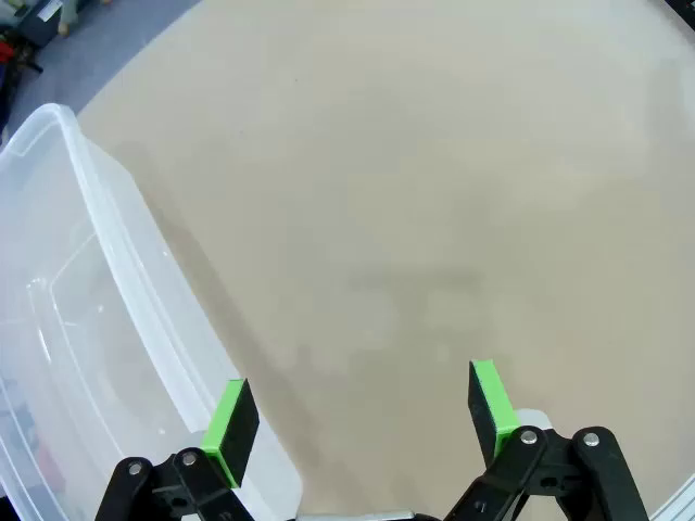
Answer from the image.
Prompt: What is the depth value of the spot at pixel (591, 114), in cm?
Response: 23.8 centimeters

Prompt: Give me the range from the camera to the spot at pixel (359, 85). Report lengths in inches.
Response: 10.6 inches

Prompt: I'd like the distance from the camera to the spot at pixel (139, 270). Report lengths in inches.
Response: 7.3 inches

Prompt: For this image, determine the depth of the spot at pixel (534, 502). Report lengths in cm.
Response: 21.4 centimeters

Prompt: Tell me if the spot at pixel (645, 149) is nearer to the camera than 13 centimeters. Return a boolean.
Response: false

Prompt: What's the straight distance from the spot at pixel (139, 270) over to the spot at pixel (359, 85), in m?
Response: 0.199 meters

